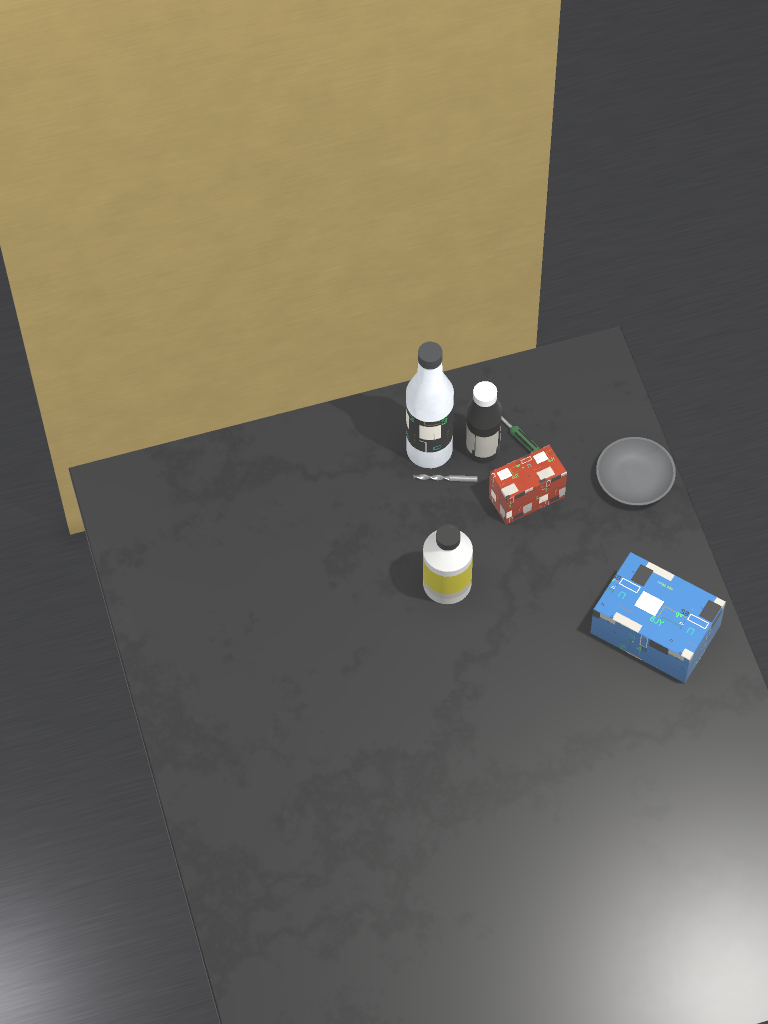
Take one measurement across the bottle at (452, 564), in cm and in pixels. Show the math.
True size: about 5.9 cm
Opposite edges: (423, 564), (471, 564)
Size in pixels = 471 - 423 = 48 px
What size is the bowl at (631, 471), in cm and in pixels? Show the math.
True size: about 10.1 cm
Opposite edges: (596, 471), (675, 471)
Size in pixels = 675 - 596 = 79 px
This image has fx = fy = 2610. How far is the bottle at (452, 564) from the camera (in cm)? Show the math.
Depth = focal length * true size / size in pixels = 2610 * 5.9 / 48 = 320.8 cm
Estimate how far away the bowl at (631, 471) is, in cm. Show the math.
Depth = focal length * true size / size in pixels = 2610 * 10.1 / 79 = 333.7 cm
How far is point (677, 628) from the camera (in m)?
3.19
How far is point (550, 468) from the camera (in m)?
3.30
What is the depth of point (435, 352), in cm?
319.0
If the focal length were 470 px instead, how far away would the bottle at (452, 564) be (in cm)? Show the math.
Depth = focal length * true size / size in pixels = 470 * 5.9 / 48 = 57.8 cm
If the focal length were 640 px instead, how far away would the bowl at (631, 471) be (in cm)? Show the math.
Depth = focal length * true size / size in pixels = 640 * 10.1 / 79 = 81.8 cm
